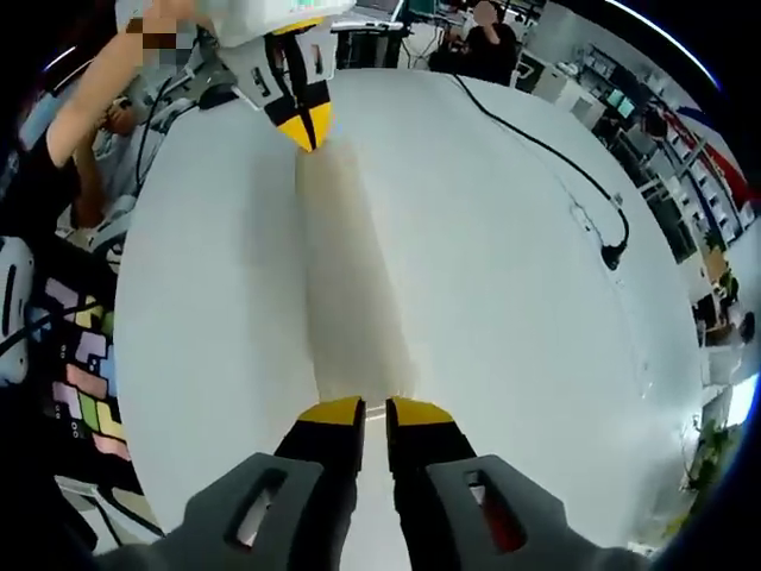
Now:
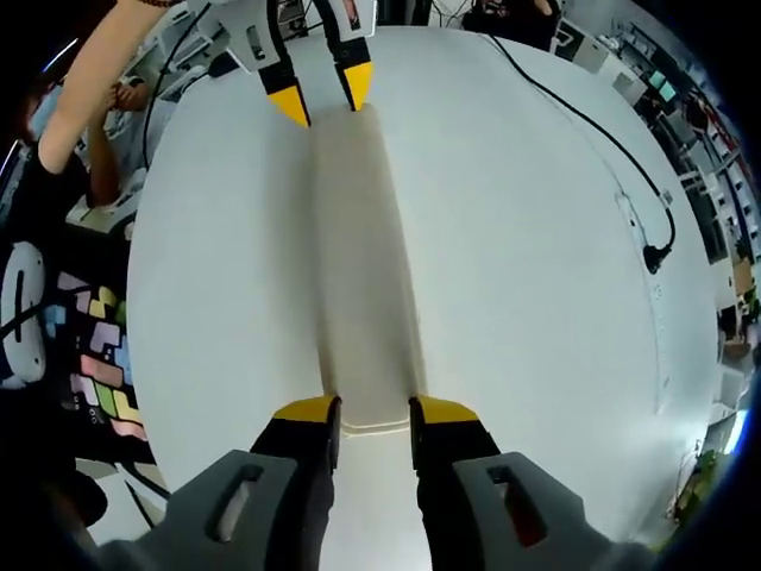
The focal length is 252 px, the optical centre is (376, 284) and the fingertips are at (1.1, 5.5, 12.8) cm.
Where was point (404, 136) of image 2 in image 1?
[378, 166]
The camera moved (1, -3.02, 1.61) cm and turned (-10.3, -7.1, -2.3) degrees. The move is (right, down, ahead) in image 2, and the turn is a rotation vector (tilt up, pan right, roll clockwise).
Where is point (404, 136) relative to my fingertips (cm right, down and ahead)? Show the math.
Same point in image 1: (378, 166)
Lens distortion: too large to triangulate
Depth ≈ 19.4 cm
Right of the camera ≈ 2.5 cm
Down from the camera ≈ -13.1 cm
From the fingertips = (right, down, depth) − fingertips = (2.5, -13.1, 19.4) − (1.1, 5.5, 12.8) = (1.4, -18.6, 6.6) cm
Would closing now pinch that exact spot? no
